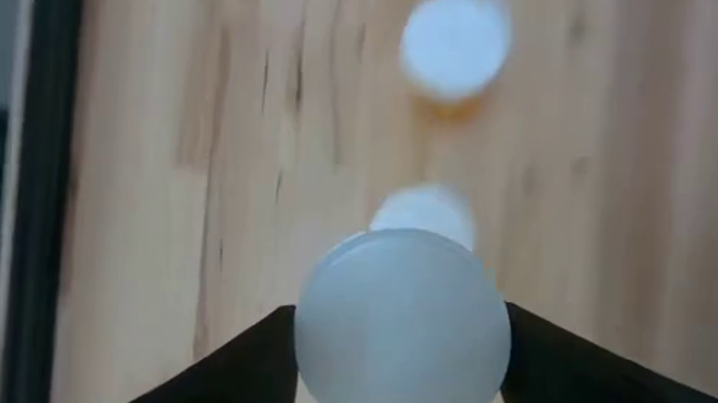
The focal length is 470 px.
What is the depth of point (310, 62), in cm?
27.4
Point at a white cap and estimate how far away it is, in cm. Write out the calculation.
Position in the image: (455, 43)
Opposite edges: (402, 44), (510, 44)
Size in pixels = 510 - 402 = 108 px
True size ≈ 4.5 cm
Depth = focal length · true size / size in pixels = 470 · 4.5 / 108 = 19.6 cm
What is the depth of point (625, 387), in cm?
6.4
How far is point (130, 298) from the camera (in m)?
0.289
